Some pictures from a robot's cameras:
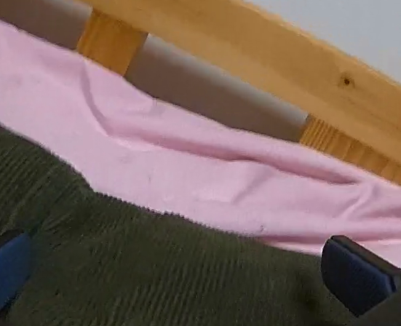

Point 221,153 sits 33 centimeters from the camera.
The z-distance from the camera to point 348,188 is 32 centimeters.
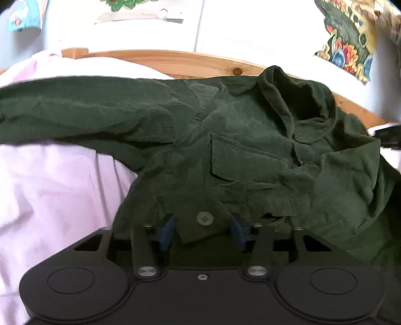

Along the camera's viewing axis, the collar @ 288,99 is 34 centimeters out.
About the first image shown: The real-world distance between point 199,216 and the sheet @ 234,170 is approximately 5 centimeters.
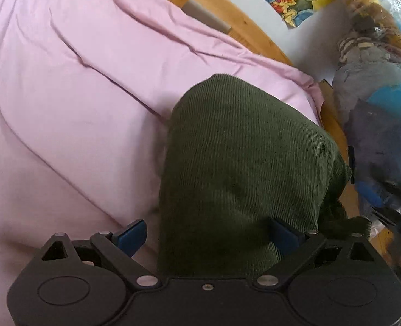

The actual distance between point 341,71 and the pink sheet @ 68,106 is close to 65 centimeters.
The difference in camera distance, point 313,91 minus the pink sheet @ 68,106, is 37 centimeters.
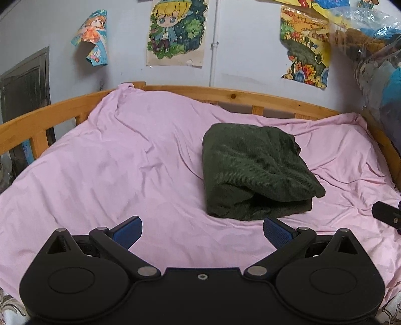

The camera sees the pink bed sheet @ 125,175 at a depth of 37 centimeters.
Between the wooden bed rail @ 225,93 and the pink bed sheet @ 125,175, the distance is 53 centimeters.
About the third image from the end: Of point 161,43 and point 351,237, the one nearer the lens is point 351,237.
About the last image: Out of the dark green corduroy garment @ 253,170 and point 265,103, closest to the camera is the dark green corduroy garment @ 253,170.
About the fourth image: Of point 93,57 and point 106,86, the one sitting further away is point 106,86.
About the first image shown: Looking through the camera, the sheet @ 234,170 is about 31 centimeters away.
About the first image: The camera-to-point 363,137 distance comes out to 36 centimeters.
